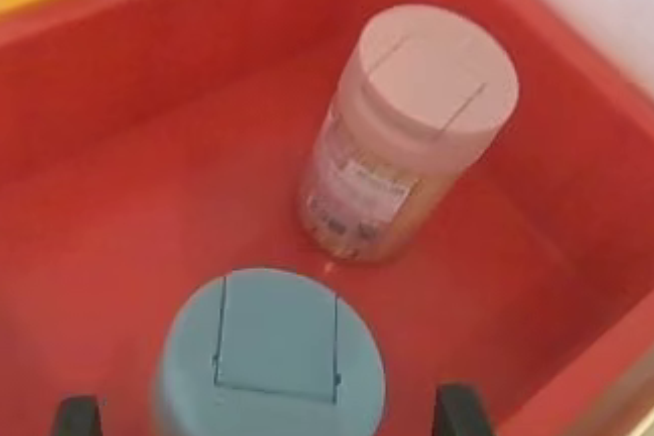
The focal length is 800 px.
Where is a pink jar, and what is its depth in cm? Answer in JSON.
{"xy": [426, 93], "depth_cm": 22.5}
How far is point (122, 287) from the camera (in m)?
0.27
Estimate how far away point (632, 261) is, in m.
0.28
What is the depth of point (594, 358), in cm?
20.8
